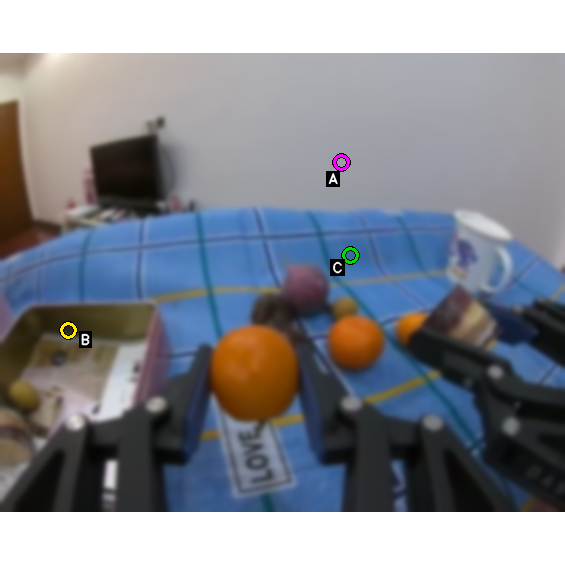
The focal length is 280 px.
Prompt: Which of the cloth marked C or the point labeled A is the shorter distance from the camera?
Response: The cloth marked C is closer.

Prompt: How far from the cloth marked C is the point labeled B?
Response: About 13.7 inches.

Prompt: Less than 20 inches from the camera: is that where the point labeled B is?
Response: Yep.

